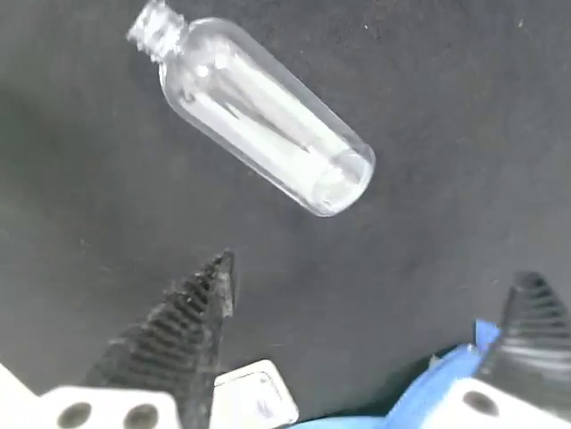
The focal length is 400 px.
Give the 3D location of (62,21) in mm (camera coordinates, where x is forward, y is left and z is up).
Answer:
(165, 88, 77)

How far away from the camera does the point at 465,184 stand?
25.8cm

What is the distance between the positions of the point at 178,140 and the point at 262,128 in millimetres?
42

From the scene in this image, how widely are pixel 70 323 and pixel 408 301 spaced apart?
22.9 centimetres

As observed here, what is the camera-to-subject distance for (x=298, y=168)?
0.218 metres

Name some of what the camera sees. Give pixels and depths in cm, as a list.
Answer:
- uncapped bottle (260, 121): 20.0 cm

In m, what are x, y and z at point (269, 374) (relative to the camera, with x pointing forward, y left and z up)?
(0.288, 0.007, -0.116)

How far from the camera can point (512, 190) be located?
270 millimetres

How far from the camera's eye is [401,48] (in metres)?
0.203

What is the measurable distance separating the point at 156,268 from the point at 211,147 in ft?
0.267

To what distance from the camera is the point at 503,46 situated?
0.704 feet

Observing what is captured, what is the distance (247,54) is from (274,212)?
0.089 metres

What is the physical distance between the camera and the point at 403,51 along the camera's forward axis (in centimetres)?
20.3

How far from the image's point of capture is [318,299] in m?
0.281

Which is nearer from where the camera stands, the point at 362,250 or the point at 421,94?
the point at 421,94

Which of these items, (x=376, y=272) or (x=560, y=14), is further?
(x=376, y=272)

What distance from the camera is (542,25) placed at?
213mm
